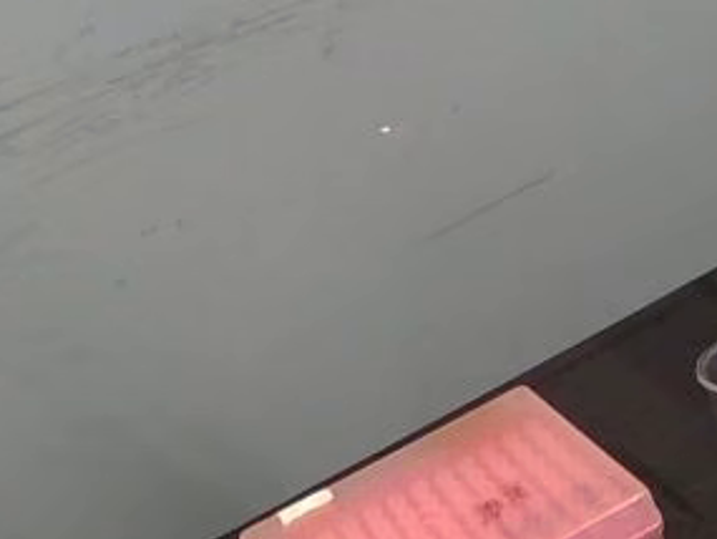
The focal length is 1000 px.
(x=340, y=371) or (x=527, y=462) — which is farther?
(x=340, y=371)

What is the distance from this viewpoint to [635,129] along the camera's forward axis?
73.8cm

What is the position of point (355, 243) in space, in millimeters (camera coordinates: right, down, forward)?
(-2, -18, 696)

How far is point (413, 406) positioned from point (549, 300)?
130 millimetres

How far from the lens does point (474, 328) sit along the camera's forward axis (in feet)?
2.44

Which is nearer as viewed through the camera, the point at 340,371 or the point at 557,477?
the point at 557,477

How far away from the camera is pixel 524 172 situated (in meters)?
0.72

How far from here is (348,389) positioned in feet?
2.39

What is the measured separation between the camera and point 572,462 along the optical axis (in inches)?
12.30

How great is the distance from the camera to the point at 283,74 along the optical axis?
2.115 ft

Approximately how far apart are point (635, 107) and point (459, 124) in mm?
140

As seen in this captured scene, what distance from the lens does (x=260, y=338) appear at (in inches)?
27.41

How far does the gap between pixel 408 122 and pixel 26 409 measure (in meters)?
0.32

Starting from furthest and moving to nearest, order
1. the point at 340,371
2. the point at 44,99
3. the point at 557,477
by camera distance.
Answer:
the point at 340,371
the point at 44,99
the point at 557,477

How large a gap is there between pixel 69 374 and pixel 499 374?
1.028 feet

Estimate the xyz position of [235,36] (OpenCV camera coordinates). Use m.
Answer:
(-0.077, -0.146, 0.628)

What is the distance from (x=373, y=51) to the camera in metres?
0.66

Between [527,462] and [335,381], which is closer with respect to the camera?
[527,462]

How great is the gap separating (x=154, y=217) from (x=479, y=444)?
0.36 metres

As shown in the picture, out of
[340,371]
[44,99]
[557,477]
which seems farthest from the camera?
[340,371]

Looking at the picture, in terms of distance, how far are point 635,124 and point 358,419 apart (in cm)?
29.8

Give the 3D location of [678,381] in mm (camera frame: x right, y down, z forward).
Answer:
(137, 48, 430)

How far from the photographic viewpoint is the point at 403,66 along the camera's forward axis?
66.9 cm
